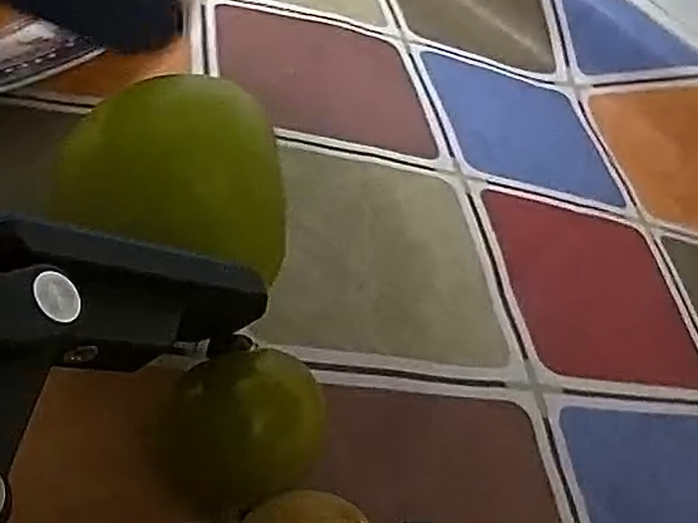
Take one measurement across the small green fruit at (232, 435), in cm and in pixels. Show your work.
Actual span ~ 3.0 cm
Opposite edges: (173, 474), (316, 381)
Span in the image = sqrt((316 - 173)**2 + (474 - 381)**2) = 171 px
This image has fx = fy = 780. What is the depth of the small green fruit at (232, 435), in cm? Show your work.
Distance = focal length * actual span / span in the image = 780 * 3.0 / 171 = 13.7 cm
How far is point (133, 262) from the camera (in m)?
0.104
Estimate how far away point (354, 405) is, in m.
0.162
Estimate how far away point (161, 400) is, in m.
0.148
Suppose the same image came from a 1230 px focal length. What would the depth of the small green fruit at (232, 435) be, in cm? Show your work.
Distance = focal length * actual span / span in the image = 1230 * 3.0 / 171 = 21.6 cm
